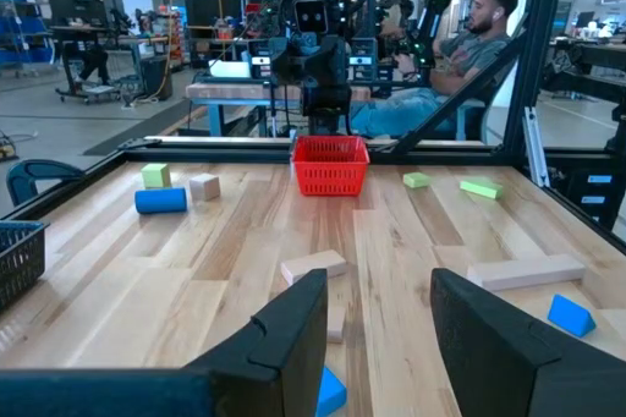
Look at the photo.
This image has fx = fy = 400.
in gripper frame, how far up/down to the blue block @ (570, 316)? down 13.9 centimetres
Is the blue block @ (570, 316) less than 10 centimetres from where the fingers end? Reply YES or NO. NO
